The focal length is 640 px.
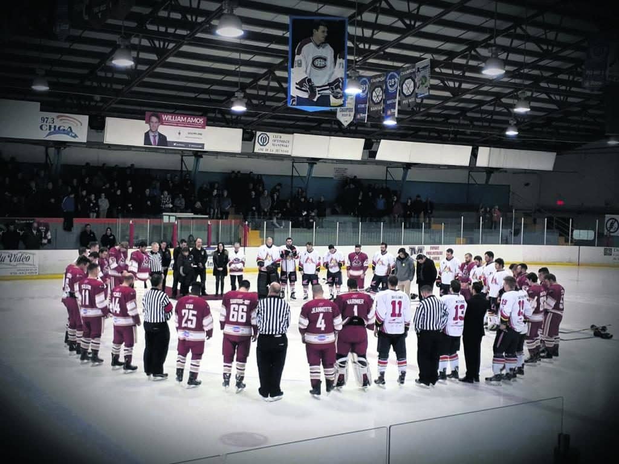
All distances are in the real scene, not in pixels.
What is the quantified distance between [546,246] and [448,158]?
5975 mm

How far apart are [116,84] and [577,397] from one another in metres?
18.2

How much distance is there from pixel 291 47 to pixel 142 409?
7.04m

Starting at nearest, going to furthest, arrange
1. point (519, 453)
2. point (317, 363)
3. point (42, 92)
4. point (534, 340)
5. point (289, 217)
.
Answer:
point (519, 453) < point (317, 363) < point (534, 340) < point (42, 92) < point (289, 217)

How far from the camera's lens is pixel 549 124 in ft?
100

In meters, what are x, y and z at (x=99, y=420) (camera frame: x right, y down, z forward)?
(-2.36, 2.13, 7.16)

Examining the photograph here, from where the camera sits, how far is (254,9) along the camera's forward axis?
1609 centimetres

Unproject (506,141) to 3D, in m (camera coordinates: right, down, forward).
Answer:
(10.31, -4.72, 33.25)

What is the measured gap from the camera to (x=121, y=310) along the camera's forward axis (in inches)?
350

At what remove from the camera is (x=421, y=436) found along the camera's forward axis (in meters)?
4.10

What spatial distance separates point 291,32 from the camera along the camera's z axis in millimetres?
11656

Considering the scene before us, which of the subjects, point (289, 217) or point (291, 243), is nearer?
point (291, 243)

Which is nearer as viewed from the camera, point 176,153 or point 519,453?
point 519,453

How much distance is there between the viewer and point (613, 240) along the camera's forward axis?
28.9 m

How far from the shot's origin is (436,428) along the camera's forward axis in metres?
4.16

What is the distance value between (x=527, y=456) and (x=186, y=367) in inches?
243

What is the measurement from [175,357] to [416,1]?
11307mm

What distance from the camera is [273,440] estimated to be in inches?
263

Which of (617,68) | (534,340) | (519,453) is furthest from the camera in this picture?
(617,68)

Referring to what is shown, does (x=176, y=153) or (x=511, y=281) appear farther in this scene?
(x=176, y=153)

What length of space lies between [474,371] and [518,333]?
0.82 m

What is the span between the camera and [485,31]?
1891 centimetres

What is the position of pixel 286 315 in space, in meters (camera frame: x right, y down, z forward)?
(-0.29, 1.05, 7.97)
